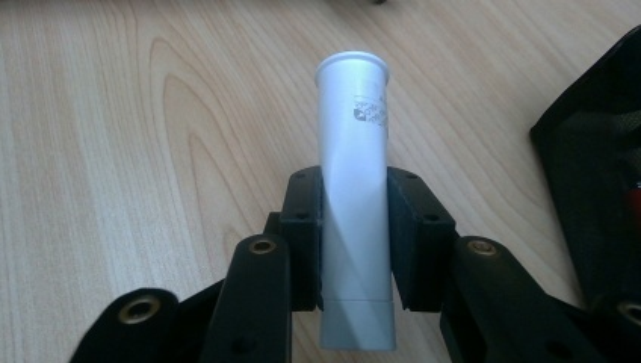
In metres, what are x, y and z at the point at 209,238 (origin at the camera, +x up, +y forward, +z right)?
(-0.023, 0.132, -0.044)

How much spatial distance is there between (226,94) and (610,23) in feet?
0.812

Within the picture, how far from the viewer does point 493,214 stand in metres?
0.146

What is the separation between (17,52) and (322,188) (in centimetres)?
18.3

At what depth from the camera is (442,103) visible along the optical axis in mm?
172

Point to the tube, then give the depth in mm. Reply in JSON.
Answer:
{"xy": [353, 204], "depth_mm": 90}

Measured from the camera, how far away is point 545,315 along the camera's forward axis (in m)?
0.053

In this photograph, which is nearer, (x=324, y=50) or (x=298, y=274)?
(x=298, y=274)

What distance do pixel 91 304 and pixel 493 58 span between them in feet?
0.753

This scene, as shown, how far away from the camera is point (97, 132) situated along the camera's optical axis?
0.490ft

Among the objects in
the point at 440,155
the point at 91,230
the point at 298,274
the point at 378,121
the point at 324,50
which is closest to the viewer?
the point at 298,274

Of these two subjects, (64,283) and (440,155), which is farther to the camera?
(440,155)

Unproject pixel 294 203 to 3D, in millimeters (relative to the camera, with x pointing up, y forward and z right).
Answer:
(-6, 82, -6)

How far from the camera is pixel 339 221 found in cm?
8.9

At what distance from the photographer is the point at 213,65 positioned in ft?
0.564

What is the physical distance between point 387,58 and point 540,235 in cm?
11.7

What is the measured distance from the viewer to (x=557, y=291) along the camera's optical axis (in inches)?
5.25

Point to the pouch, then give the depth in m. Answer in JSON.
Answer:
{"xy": [597, 165], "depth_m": 0.121}

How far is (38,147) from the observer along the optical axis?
14.4cm
